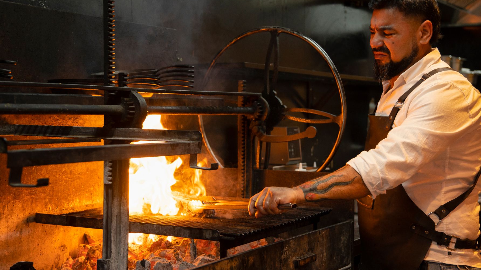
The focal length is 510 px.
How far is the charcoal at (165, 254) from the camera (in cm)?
205.7
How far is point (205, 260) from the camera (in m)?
2.002
